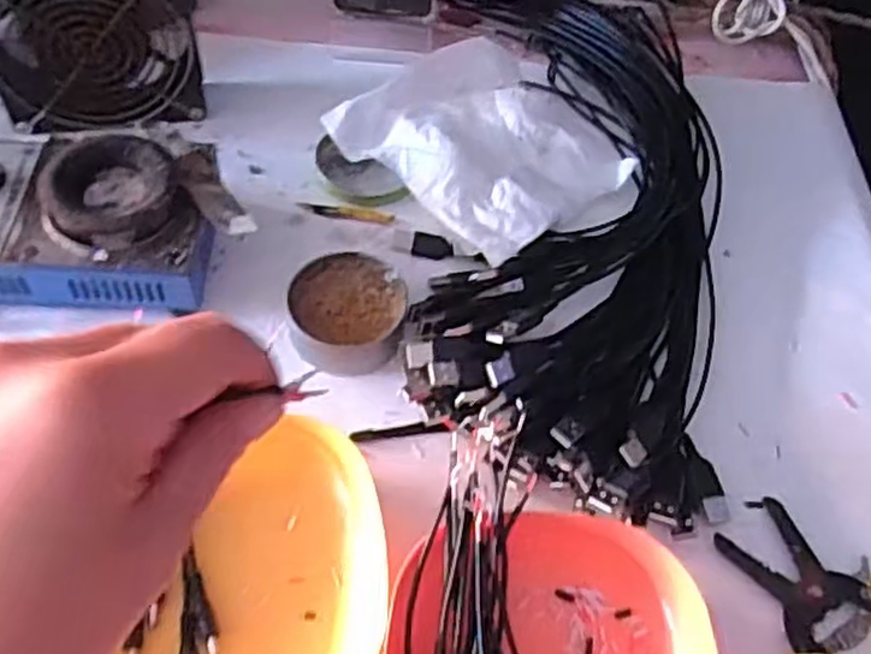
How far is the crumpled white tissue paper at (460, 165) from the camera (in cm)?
51.9
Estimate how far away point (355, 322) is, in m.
0.434
